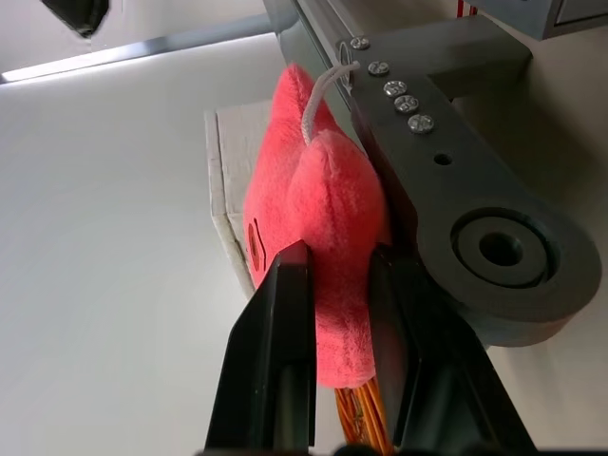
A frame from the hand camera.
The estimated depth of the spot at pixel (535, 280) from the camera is 2.9 inches.
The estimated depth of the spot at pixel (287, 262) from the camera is 3.2 inches.
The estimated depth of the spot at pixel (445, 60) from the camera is 5.3 inches.
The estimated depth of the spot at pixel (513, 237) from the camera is 3.2 inches.
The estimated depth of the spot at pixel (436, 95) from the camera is 4.6 inches.
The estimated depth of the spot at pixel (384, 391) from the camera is 3.2 inches.
